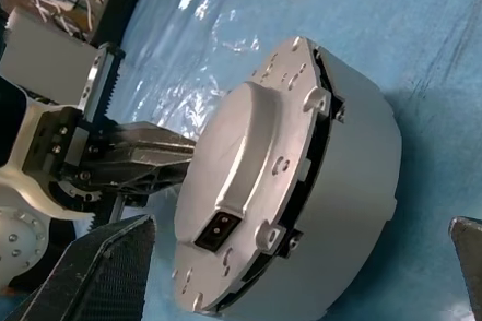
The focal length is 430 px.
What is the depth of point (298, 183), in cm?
10.6
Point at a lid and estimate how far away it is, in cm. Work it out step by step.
Position in the image: (238, 155)
Endpoints: (214, 315), (357, 71)
Size in the image = sqrt((357 - 214)**2 + (315 - 71)**2) = 283 px
True size ~ 8.3 cm
Depth = focal length * true size / size in the image = 430 * 8.3 / 283 = 12.6 cm
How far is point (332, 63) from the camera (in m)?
0.125
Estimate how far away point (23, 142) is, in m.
0.207
